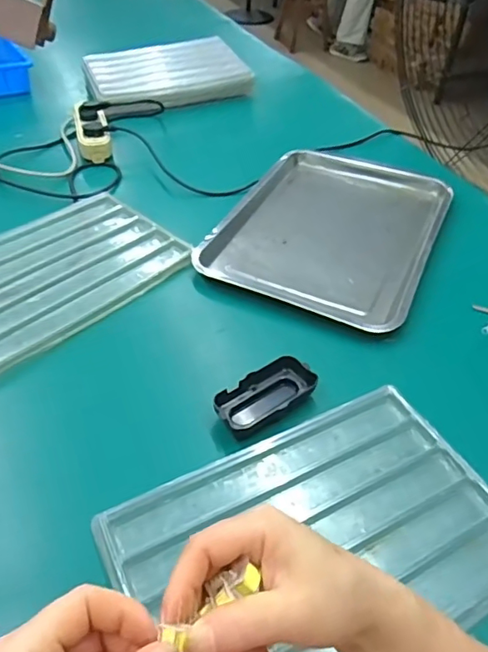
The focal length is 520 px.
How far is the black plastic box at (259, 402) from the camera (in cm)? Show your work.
Opposite edges: (224, 422), (309, 369)
True size ≈ 10.5 cm
Size in the image = √((309 - 224)² + (422 - 369)²) = 100 px
Depth = focal length · true size / size in the image = 520 · 10.5 / 100 = 54.6 cm
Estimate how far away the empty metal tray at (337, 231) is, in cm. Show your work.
Opposite edges: (197, 245), (407, 317)
True size ≈ 33.0 cm
Size in the image = √((407 - 197)² + (317 - 245)²) = 222 px
Depth = focal length · true size / size in the image = 520 · 33.0 / 222 = 77.3 cm
